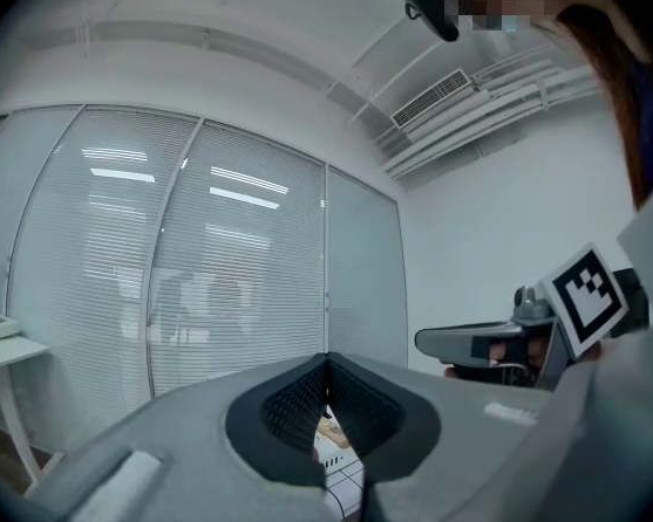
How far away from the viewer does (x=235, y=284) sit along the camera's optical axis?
0.919 meters

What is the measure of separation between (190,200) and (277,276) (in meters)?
0.688

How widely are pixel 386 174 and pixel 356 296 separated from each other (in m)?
1.598

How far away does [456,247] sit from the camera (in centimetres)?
153.7

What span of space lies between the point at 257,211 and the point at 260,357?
2.911 feet

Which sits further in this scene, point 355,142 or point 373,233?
point 355,142

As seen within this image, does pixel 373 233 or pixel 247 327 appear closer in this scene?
pixel 247 327

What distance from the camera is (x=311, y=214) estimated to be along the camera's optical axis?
129.1cm

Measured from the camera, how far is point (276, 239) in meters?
1.107

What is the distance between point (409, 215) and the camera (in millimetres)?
2061

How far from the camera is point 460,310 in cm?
139.0

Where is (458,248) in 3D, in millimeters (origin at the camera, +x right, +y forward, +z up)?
(1325, 1517, 132)

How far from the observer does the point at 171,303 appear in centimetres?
72.3

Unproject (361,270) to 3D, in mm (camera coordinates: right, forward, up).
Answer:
(296, 1465, -83)

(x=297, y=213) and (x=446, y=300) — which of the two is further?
(x=446, y=300)

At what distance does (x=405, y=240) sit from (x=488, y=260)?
35.16 inches

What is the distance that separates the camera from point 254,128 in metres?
1.148

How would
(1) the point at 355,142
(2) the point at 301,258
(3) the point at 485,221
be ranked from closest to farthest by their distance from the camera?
1. (2) the point at 301,258
2. (3) the point at 485,221
3. (1) the point at 355,142

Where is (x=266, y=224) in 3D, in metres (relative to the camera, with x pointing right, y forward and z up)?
(-0.381, 1.092, 0.237)

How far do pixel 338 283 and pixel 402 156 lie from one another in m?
1.657

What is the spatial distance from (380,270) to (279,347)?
1085 millimetres

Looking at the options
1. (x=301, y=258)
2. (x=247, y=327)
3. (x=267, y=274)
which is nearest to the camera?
(x=247, y=327)

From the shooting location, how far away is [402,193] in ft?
7.044
